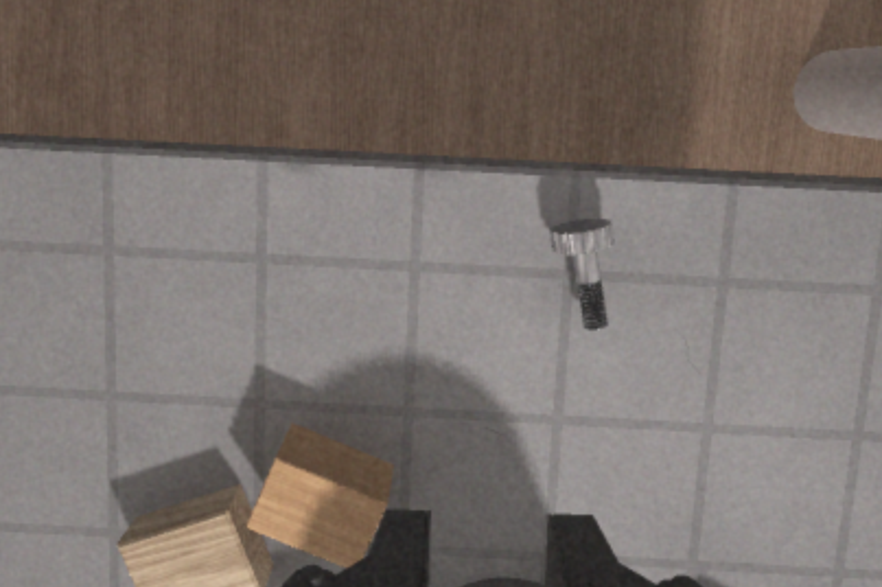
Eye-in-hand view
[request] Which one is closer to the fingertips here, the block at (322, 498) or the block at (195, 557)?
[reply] the block at (322, 498)
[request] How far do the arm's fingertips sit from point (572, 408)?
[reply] 9.4 cm
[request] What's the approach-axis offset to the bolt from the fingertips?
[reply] 6.9 cm
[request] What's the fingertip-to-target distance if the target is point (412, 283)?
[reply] 9.8 cm
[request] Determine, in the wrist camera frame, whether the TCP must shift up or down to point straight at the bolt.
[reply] up
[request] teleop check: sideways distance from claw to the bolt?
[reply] right 3.2 cm
